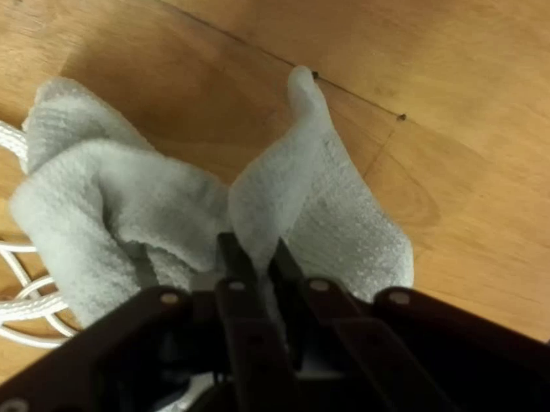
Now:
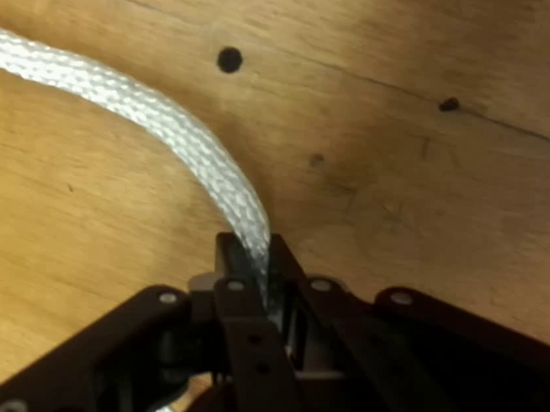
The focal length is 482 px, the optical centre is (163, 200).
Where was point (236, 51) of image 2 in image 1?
out of view
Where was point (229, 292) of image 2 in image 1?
on the gripper
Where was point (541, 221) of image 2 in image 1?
[151, 48]
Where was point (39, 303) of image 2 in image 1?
out of view
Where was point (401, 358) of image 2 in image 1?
on the gripper
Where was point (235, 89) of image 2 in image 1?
out of view
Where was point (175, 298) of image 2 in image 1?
on the gripper
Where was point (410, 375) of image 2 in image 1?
on the gripper
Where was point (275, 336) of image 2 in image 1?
on the gripper
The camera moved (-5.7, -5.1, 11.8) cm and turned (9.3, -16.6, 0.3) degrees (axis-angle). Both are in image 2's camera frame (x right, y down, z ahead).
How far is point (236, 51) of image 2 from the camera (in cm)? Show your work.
In image 1: out of view, so can't triangulate
Depth by eye ~ 17.8 cm
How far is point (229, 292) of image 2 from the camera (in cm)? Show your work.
In image 1: it moves with the camera, so can't triangulate
Depth by eye ~ 12.5 cm
